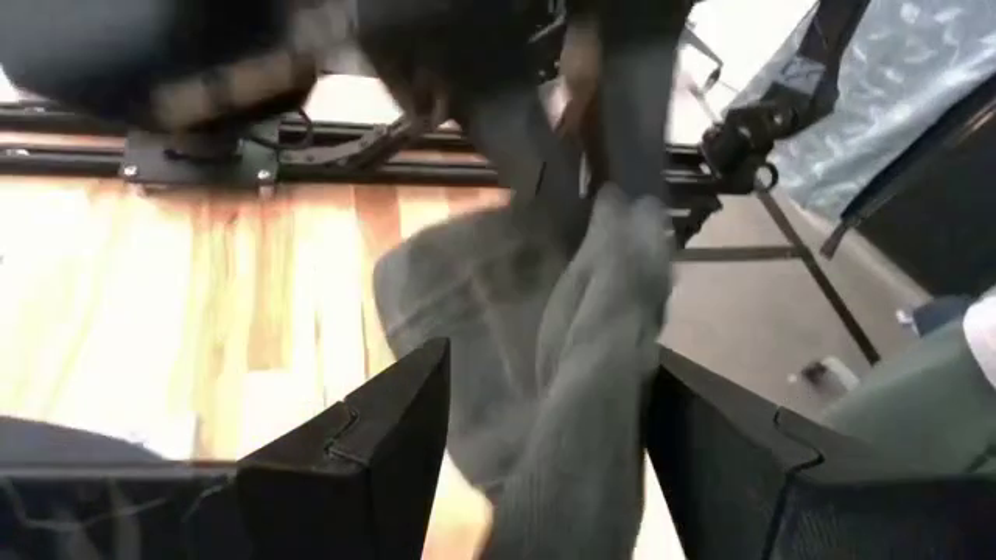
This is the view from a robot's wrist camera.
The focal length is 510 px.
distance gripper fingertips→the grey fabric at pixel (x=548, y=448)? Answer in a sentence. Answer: Right now, the grey fabric at pixel (x=548, y=448) is 1.0 inches from the gripper tips.
